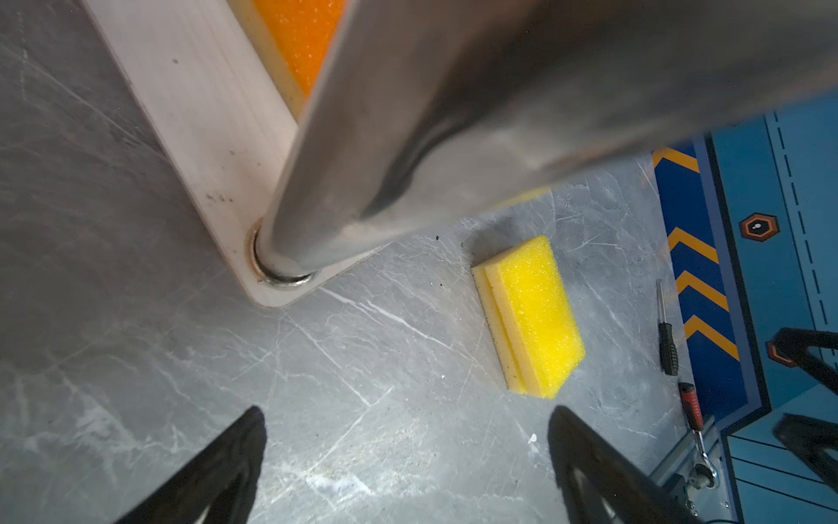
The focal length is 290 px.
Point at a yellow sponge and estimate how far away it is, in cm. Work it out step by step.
Location: (525, 301)
Opposite edges: (491, 334), (571, 309)
Span in pixels = √((571 - 491)² + (334 - 309)²) = 84 px
Actual span ≈ 7.8 cm
Distance from the camera = focal length · actual span / span in pixels = 290 · 7.8 / 84 = 26.9 cm
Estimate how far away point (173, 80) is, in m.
0.112
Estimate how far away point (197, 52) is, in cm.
11.8
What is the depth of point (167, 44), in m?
0.113
